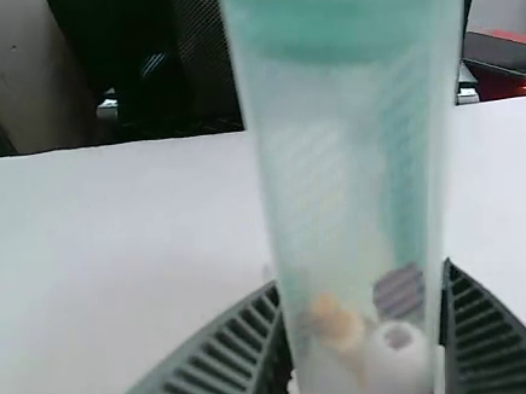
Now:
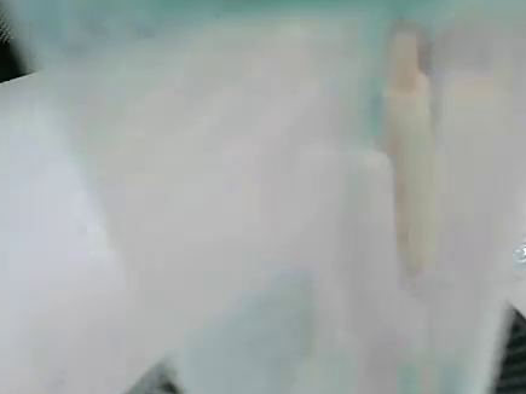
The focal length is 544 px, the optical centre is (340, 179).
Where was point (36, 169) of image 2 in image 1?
[201, 215]
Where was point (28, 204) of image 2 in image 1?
[187, 249]
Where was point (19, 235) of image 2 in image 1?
[174, 278]
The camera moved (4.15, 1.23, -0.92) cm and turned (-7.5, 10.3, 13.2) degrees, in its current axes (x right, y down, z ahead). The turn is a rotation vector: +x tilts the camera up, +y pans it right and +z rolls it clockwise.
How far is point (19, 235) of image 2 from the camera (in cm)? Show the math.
Same point in image 1: (174, 278)
Lens distortion: small
With the camera's turn undone = (174, 278) rotated by (7.5, -10.3, -13.2) degrees = (86, 259)
Parallax in x = 86 - 19 = 67 px
Pixels from centre = 86 - 340 = -254 px
Depth = (focal length * move right - pixels from centre * move ahead) / parallax = (544 * 4.15 - (-254) * (-0.92)) / 67 = (2257.6 - 233.68) / 67 = 2023.92 / 67 = 30.2 cm
